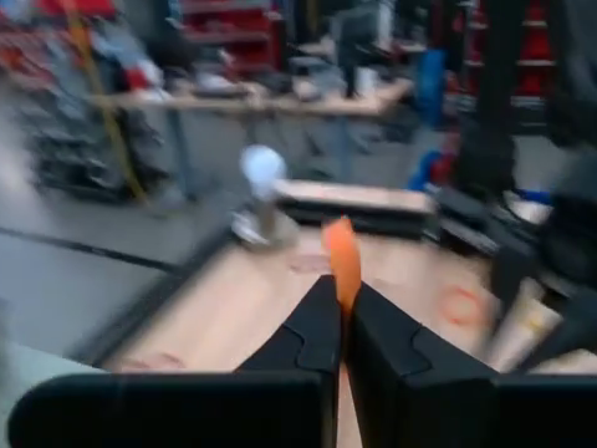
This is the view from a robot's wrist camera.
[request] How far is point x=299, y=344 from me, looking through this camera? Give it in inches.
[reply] 2.7 in
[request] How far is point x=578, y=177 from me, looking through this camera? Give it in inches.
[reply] 8.9 in
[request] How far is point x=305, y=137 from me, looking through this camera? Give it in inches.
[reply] 134.4 in
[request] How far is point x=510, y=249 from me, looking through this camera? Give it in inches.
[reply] 10.0 in
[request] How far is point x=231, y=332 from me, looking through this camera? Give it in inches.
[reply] 19.1 in
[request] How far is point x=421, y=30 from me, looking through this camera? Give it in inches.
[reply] 139.8 in
